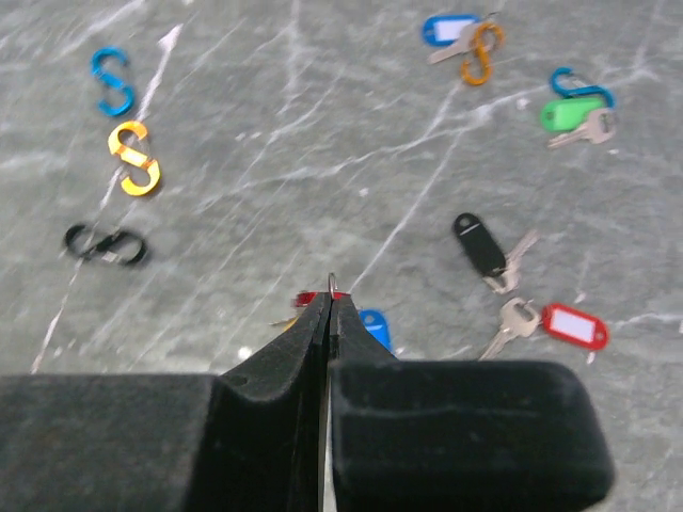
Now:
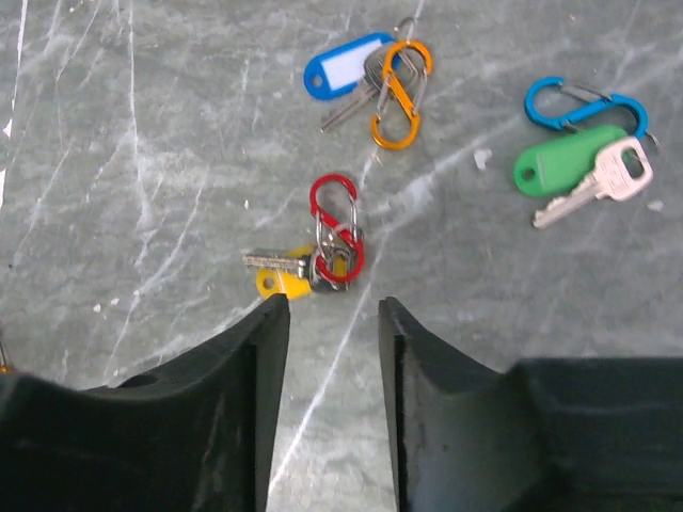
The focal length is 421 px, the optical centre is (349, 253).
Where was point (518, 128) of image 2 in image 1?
[545, 91]
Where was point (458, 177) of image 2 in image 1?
[507, 110]
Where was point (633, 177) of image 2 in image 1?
[603, 132]
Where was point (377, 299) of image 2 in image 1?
[449, 169]
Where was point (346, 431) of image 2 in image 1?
[417, 250]
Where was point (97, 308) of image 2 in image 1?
[239, 137]
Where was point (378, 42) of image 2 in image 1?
[472, 20]
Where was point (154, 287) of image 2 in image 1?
[289, 131]
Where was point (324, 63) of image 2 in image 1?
[436, 23]
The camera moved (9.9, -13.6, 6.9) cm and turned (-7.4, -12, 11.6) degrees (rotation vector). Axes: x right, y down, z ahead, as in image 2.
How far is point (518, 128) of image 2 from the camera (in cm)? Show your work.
In image 1: (545, 91)
Lens distortion: small
Without the rotation = (545, 91) rotated by (7.4, 12, -11.6) degrees = (633, -57)
Shift in y = -57 - 128 = -185 px
Pixels from centre = -57 - 253 = -310 px
Depth = (focal length × move down - pixels from centre × move ahead) / shift = (421 × (-13.6) - (-310) × 6.9) / (-185) = (-5725.6 - (-2139)) / (-185) = -3586.6 / (-185) = 19.4 cm
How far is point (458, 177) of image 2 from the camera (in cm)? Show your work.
In image 1: (507, 110)
Lens distortion: small
Without the rotation = (507, 110) rotated by (7.4, 12, -11.6) degrees = (586, -18)
Shift in y = -18 - 177 = -195 px
Pixels from centre = -18 - 253 = -271 px
Depth = (focal length × move down - pixels from centre × move ahead) / shift = (421 × (-13.6) - (-271) × 6.9) / (-195) = (-5725.6 - (-1869.9)) / (-195) = -3855.7 / (-195) = 19.8 cm
